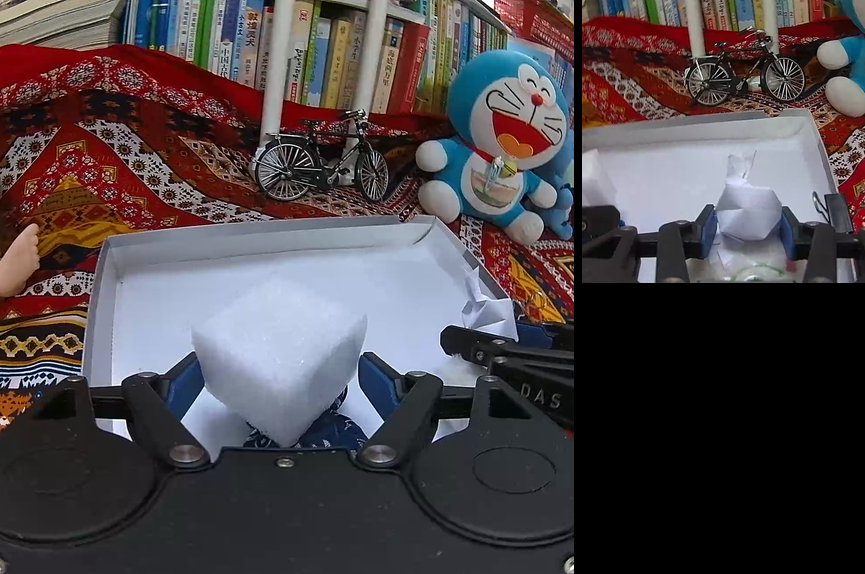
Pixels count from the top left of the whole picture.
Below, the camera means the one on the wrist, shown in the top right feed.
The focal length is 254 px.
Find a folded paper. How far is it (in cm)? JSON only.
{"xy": [746, 205], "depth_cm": 12.3}
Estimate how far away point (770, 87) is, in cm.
34.0
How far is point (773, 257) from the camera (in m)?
0.125
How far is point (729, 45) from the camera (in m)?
0.358
